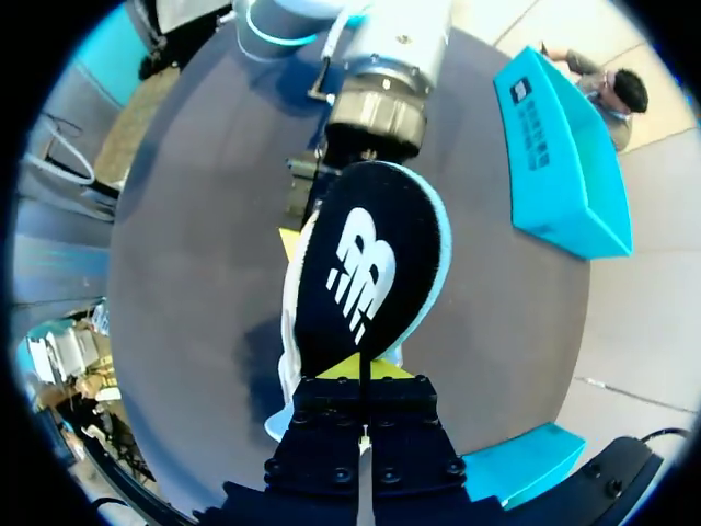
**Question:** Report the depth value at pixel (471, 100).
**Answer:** It's about 305 millimetres away.

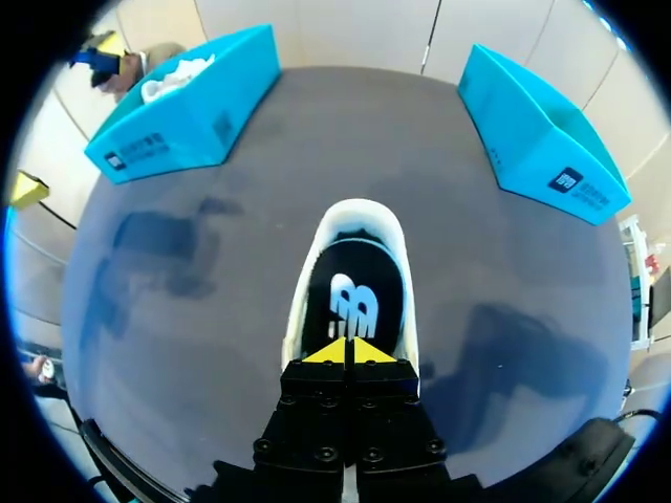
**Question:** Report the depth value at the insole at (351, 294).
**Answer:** It's about 121 millimetres away.

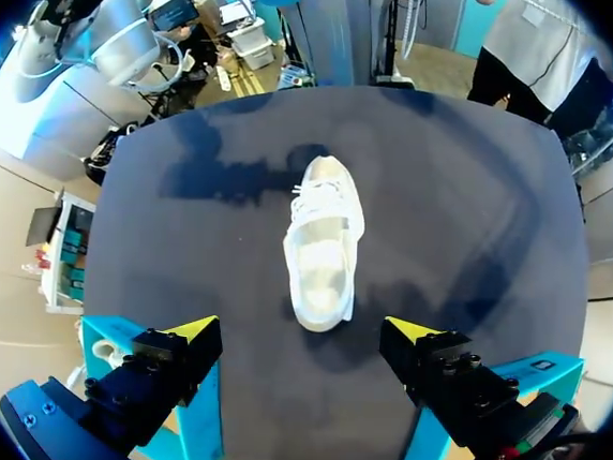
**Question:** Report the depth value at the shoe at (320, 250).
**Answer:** It's about 298 millimetres away.

